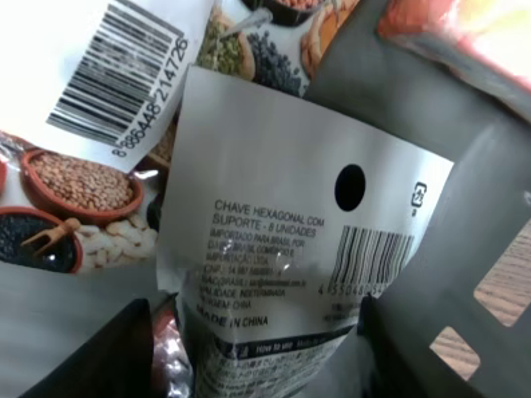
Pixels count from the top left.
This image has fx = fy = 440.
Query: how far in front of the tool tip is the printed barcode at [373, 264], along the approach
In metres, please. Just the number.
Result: 0.009
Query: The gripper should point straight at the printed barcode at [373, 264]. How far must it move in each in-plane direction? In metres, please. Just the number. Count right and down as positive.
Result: (+0.028, -0.008)
